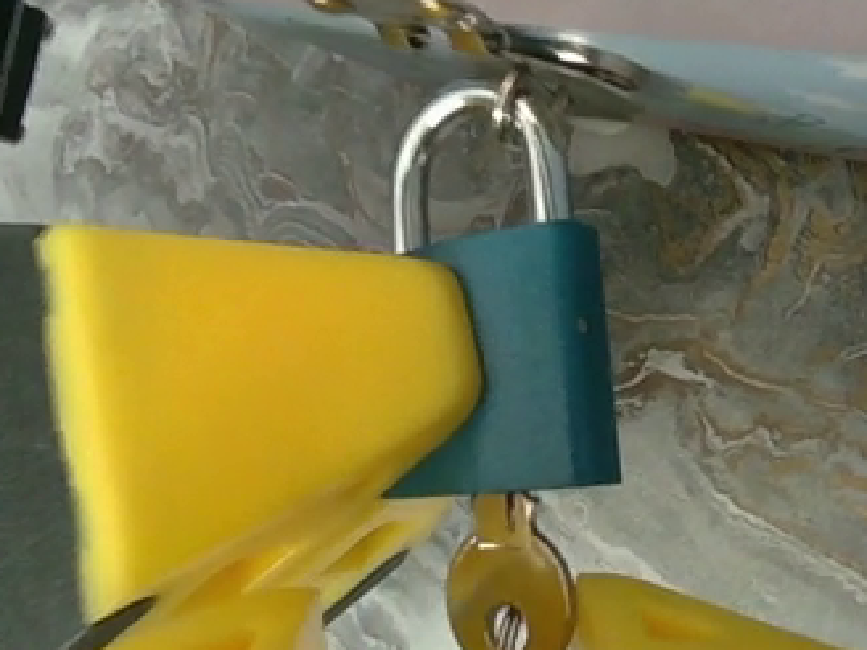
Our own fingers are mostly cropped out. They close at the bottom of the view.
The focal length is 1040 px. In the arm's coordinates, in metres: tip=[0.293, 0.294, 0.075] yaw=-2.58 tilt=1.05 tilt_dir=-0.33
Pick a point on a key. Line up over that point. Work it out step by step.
Key: at (511, 606)
Where the gripper would land: (777, 602)
Offset right in the picture ~ 0.006 m (measured parallel to the ground, though from here the point appears left of the landing spot)
Offset up in the picture ~ 0.002 m
Picture right, in the arm's axes = (cos(yaw), sin(yaw)) = (cos(-2.58), sin(-2.58)) = (-0.846, -0.533)
Picture up, in the arm's axes = (-sin(yaw), cos(yaw)) = (0.533, -0.846)
Move = offset right * picture right + offset up * picture up = 0.006 * (-0.846, -0.533) + 0.002 * (0.533, -0.846) = (-0.004, -0.005) m
Goal = tip + move = (0.293, 0.294) + (-0.004, -0.005) = (0.289, 0.289) m
Distance to move = sqrt((-0.004)**2 + (-0.005)**2) = 0.006 m
Lined up to begin with (within 0.02 m)? 0.006 < 0.02, so yes
